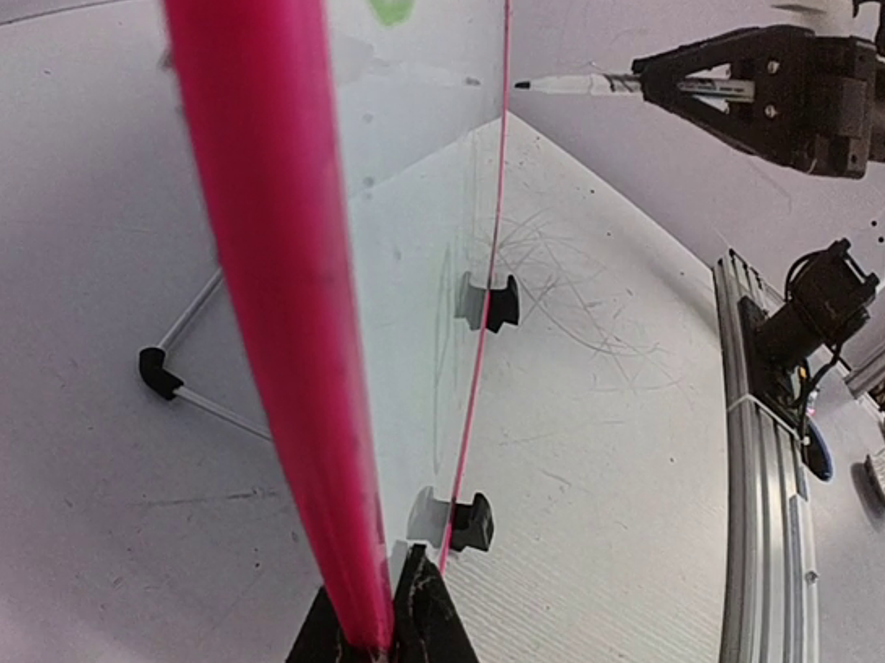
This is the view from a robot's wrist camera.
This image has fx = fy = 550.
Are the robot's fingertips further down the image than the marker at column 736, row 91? Yes.
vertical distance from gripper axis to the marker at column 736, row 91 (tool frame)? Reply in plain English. Relative to where the jaws point in the wrist view, the marker at column 736, row 91 is 3.4 in up.
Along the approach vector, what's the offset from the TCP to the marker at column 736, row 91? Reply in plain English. In the pointing direction, the distance still to close between the jaws and the marker at column 736, row 91 is 6.8 in.
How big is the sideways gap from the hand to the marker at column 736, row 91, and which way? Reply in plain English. Laterally, the marker at column 736, row 91 lies away from the gripper tips by 6.5 in to the right.
